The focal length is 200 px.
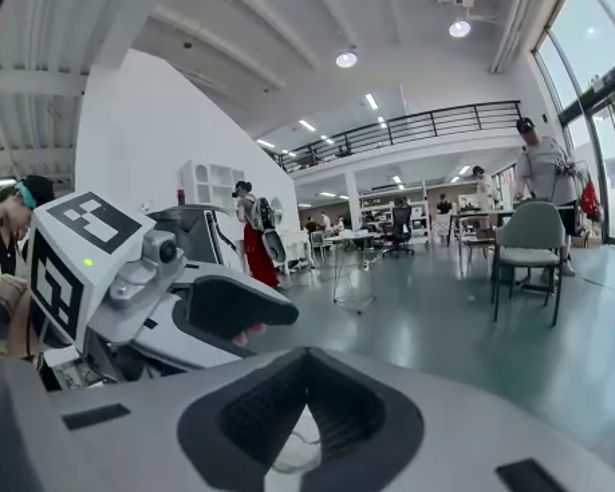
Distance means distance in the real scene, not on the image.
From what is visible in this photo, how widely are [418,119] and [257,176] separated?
15.135ft

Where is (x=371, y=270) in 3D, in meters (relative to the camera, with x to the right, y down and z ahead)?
(1.005, 0.378, 3.059)

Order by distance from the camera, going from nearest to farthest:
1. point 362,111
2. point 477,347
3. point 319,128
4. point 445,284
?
point 477,347 → point 445,284 → point 362,111 → point 319,128

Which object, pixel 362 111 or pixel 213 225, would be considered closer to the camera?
pixel 213 225

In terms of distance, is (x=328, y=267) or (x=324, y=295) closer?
(x=324, y=295)

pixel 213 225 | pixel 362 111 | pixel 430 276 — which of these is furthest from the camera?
pixel 362 111

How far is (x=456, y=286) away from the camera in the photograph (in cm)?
181.9

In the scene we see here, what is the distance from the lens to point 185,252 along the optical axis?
117.6cm

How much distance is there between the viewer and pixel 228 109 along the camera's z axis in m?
6.170

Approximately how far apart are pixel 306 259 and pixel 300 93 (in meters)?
5.541

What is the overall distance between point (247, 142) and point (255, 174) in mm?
630

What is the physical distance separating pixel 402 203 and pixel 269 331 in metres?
3.231

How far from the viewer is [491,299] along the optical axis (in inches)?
53.11

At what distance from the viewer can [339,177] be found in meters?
5.896

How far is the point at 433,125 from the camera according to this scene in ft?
14.155

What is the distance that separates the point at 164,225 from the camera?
3.621ft

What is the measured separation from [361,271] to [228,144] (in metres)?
3.008

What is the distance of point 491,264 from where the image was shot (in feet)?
7.140

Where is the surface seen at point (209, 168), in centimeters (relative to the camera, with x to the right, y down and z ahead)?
(-131.5, -104.5, 248.2)

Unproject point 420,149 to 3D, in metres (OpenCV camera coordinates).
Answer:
(2.829, -2.449, 4.428)

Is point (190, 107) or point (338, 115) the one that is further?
point (338, 115)

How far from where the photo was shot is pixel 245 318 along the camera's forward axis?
181 millimetres

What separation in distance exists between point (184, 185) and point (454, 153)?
575.9 centimetres
